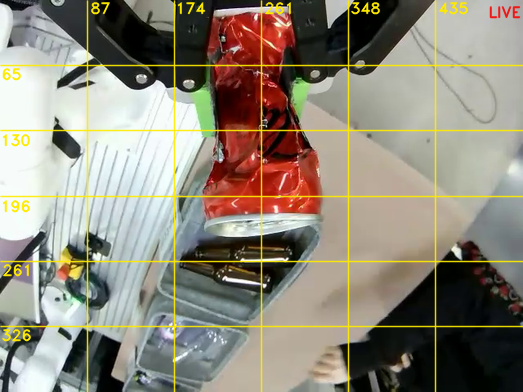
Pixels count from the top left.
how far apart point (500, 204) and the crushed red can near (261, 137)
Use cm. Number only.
208.1

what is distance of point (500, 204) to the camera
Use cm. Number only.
148.7

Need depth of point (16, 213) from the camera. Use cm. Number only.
27.1

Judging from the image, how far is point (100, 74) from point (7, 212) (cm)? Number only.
31.0

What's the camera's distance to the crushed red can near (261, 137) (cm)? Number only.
12.4

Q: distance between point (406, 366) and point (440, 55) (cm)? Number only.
136.3

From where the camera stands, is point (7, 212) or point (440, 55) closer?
point (7, 212)

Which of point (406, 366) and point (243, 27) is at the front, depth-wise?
point (243, 27)

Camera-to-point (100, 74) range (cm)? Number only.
45.8

